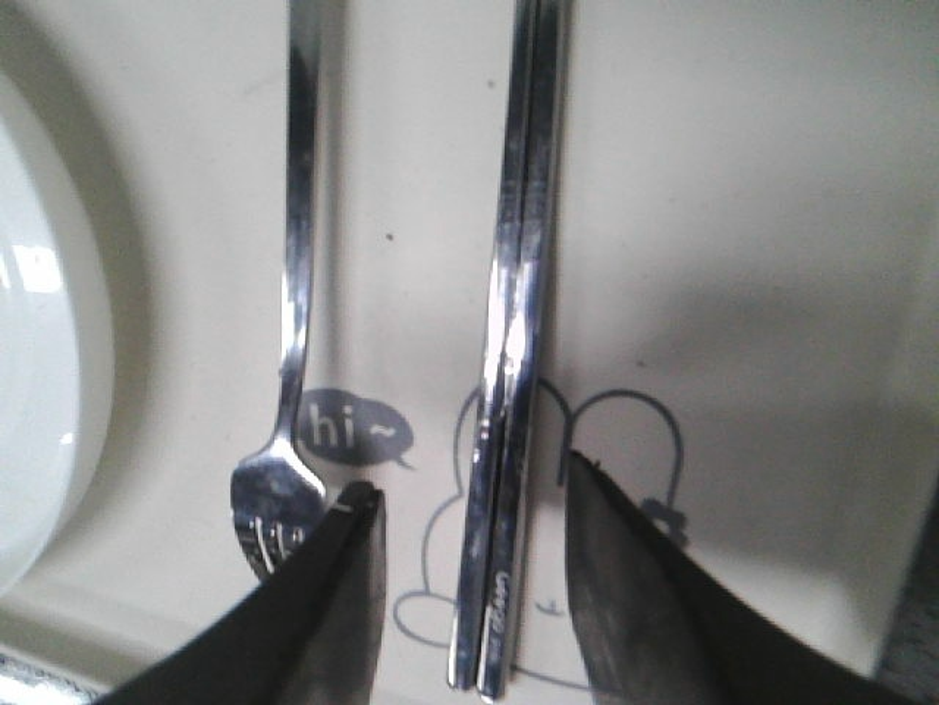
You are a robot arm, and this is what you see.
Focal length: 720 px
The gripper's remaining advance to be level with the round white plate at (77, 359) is 47 mm.
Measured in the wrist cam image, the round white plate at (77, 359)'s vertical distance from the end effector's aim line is 11 mm up.
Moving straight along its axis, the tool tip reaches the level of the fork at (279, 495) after 39 mm.
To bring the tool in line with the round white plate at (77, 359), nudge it left.
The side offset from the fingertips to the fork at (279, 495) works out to 44 mm left.
